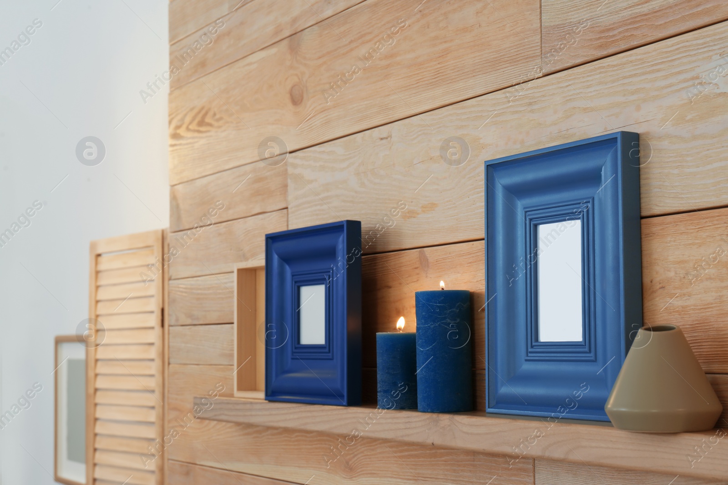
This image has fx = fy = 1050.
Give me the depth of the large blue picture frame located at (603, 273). Approximately 1.089 m
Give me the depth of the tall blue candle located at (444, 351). Approximately 1.202 m
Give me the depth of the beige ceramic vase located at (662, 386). Approximately 0.997 m
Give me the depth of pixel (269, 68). Approximately 1.581 m
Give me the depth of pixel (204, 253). Approximately 1.689 m
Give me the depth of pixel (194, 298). Approximately 1.704 m
